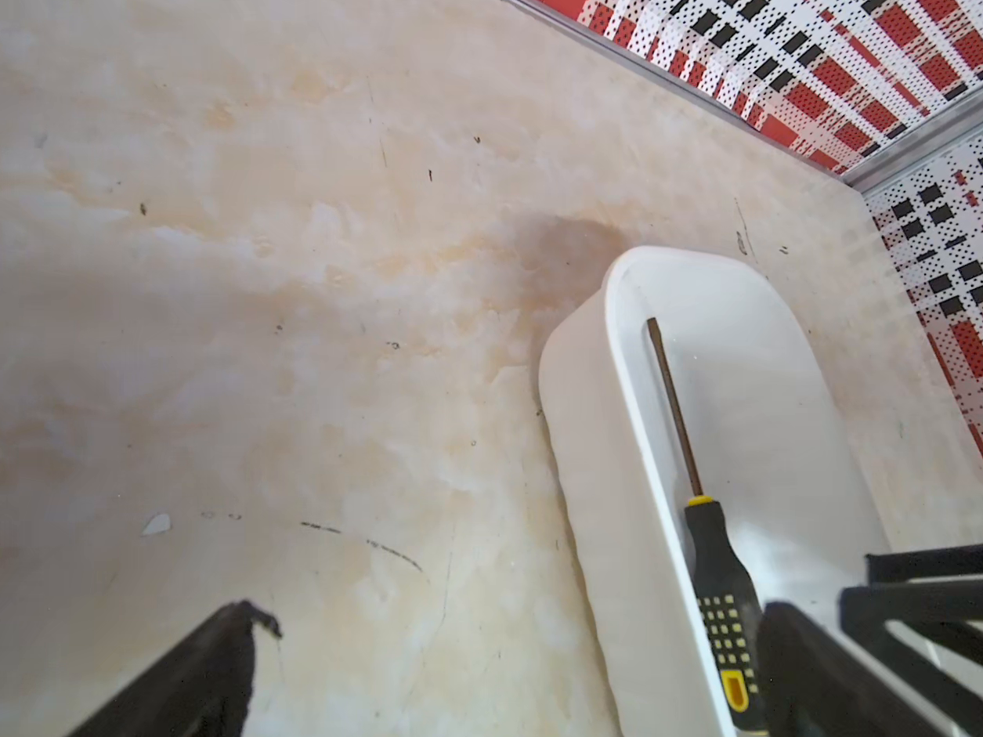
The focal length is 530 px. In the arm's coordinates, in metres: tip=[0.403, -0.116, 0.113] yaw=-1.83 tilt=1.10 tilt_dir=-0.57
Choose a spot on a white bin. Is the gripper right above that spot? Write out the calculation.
White bin: at (779, 471)
Going straight down, the gripper lands at: (320, 658)
Gap right in the image: about 0.244 m
Gap up in the image: about 0.090 m
Image right, in the arm's axes = (cos(yaw), sin(yaw)) = (cos(-1.83), sin(-1.83)) = (-0.256, -0.967)
Image up, in the arm's axes = (-sin(yaw), cos(yaw)) = (0.967, -0.256)
Move = gap right * image right + gap up * image up = 0.244 * (-0.256, -0.967) + 0.090 * (0.967, -0.256) = (0.025, -0.259) m
New position = tip + move = (0.403, -0.116) + (0.025, -0.259) = (0.428, -0.375) m
Distance to move = sqrt(0.025^2 + (-0.259)^2) = 0.260 m
Lined up (within 0.02 m)? 0.260 >= 0.02, so no
